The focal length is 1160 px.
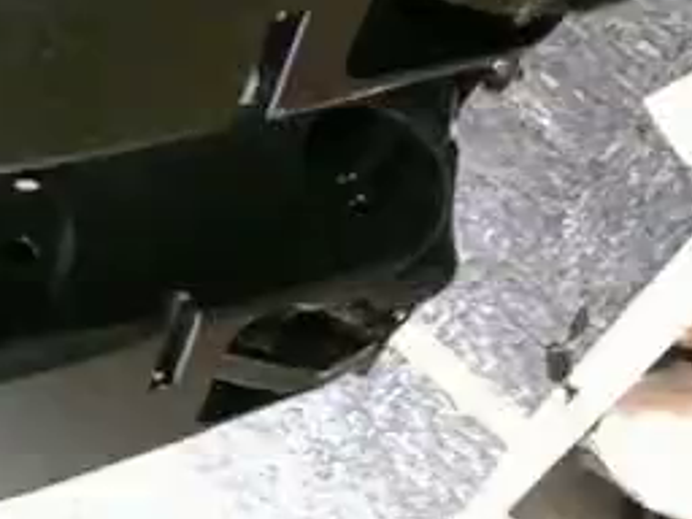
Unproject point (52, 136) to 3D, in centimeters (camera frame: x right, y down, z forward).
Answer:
(-5.5, -2.3, 22.2)

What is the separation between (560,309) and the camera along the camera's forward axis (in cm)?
89.4

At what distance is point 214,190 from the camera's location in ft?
1.141

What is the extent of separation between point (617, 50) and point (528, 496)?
0.347 metres

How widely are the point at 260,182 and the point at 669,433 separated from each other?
49.7cm

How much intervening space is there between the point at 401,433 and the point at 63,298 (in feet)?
2.801

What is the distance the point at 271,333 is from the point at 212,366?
2.2 centimetres

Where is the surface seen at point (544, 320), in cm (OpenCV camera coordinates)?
(15.8, 4.7, 91.5)

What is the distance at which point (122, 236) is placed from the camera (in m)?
0.325

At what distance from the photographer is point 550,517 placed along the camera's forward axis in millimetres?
863

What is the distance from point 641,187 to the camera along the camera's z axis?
78.1cm

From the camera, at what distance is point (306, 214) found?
1.174 ft

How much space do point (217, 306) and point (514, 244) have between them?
1.928 ft

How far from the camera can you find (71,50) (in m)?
0.210

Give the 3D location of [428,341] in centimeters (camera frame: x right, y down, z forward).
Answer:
(7.4, 7.2, 102.9)

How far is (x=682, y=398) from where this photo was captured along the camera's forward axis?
770mm

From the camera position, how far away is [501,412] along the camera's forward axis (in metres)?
1.015
